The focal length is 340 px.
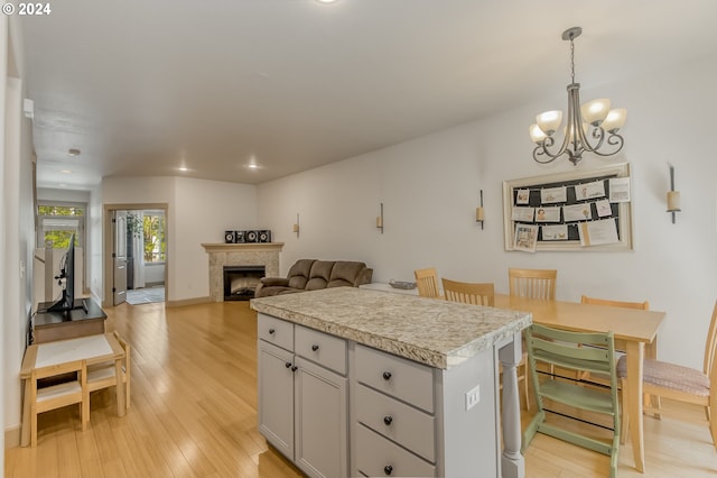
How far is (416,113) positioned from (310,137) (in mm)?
1496

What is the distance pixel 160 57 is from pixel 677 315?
4578 millimetres

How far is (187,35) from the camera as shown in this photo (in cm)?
231

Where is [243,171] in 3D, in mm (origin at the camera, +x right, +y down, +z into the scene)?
(-2207, -1303, 6621)

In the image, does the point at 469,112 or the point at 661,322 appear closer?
the point at 661,322

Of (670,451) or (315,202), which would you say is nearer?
(670,451)

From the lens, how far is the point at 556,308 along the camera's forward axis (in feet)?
8.67

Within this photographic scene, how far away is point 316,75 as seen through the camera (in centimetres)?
289

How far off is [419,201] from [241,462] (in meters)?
3.53

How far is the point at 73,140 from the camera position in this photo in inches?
180

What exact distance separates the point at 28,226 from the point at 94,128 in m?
1.60

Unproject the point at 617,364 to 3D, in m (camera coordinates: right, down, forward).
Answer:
(1.75, 0.85, 2.33)

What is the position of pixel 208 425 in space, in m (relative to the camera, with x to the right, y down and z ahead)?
(-1.08, 1.35, 2.49)

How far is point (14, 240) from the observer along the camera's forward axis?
2.13 metres

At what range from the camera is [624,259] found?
3.08 meters

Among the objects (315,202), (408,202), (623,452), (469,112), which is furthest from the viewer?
(315,202)

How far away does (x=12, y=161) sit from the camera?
2.07 m

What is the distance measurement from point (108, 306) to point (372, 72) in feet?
23.4

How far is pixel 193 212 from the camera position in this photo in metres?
7.18

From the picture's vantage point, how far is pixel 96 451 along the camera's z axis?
2211 mm

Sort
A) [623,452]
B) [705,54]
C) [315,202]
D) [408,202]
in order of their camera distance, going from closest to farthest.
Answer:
[623,452]
[705,54]
[408,202]
[315,202]

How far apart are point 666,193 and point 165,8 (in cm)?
393

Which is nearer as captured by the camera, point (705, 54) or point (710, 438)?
point (710, 438)
